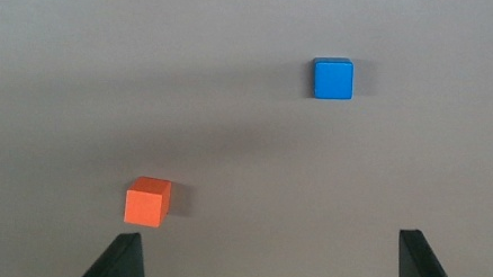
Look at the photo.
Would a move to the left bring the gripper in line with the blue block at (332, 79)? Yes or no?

no

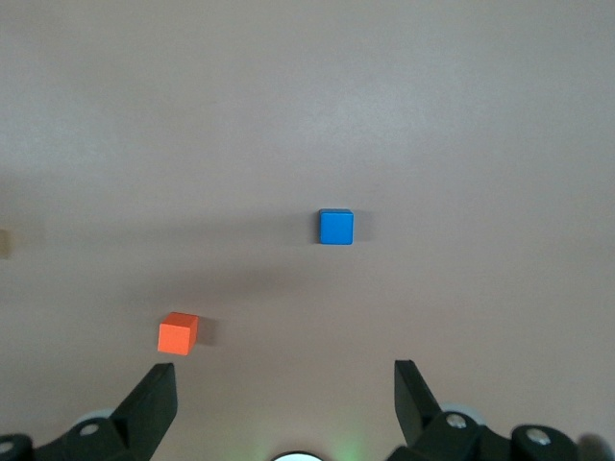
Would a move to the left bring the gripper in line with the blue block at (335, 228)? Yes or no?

no

